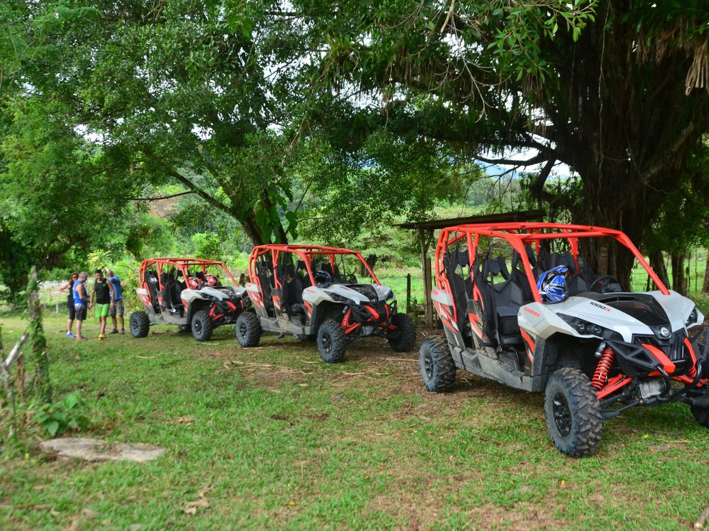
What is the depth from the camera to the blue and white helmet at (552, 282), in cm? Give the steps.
Edge pixels: (555, 266), (555, 303)
Physical span parallel to the image plane ≈ 31.9 cm
Span in pixels = 303 - 266 = 37 px
Focal length ≈ 630 px
Distance = focal length · physical span / span in pixels = 630 · 31.9 / 37 = 543.2 cm
